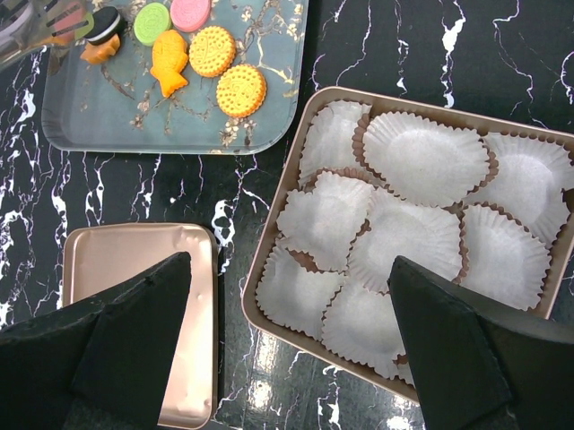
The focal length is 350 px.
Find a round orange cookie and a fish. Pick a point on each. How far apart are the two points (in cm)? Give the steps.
Round orange cookie: at (242, 87), depth ~ 31.7 cm
Fish: at (170, 58), depth ~ 33.9 cm
Difference in the image plane ~ 8.2 cm
Depth difference = 33.9 - 31.7 = 2.2 cm
Straight-line distance = sqrt(difference in the image plane**2 + depth difference**2) = sqrt(8.2**2 + 2.2**2) = 8.5 cm
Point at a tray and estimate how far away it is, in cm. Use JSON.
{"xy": [102, 255], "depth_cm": 37.3}
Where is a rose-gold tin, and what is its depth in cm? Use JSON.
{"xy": [383, 103], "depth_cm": 25.7}
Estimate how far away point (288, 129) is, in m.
0.30
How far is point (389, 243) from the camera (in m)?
0.26
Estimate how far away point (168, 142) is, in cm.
35.3
